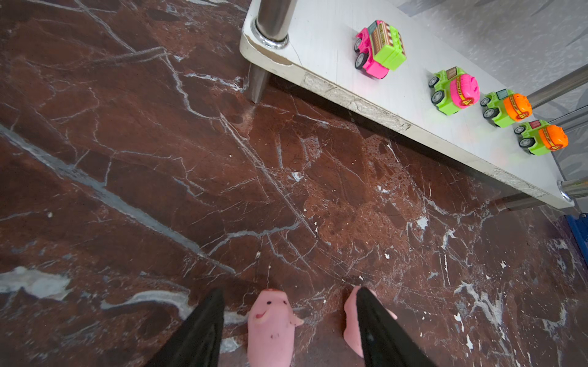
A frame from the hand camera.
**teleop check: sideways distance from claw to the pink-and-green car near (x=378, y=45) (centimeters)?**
right 7.4

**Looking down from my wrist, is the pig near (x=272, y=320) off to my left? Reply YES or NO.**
YES

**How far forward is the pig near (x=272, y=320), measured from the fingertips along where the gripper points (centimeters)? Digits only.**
2.0

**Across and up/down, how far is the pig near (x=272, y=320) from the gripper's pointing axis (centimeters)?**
left 1.2 / down 4.5

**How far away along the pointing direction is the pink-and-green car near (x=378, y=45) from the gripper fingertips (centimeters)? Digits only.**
14.0

